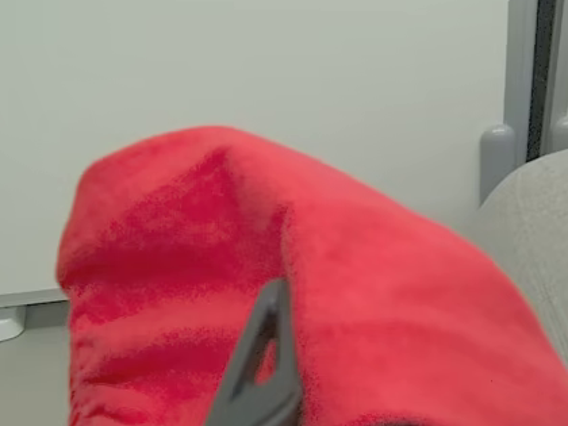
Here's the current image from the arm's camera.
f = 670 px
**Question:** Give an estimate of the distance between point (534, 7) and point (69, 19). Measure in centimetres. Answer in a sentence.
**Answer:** Point (534, 7) and point (69, 19) sit about 47.9 cm from each other.

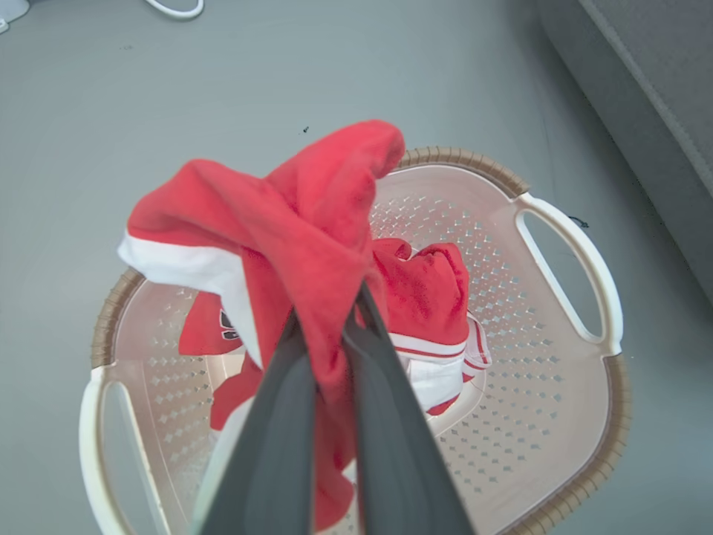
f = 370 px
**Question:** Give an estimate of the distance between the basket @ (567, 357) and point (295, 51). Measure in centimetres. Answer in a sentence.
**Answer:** The basket @ (567, 357) and point (295, 51) sit about 44.1 cm from each other.

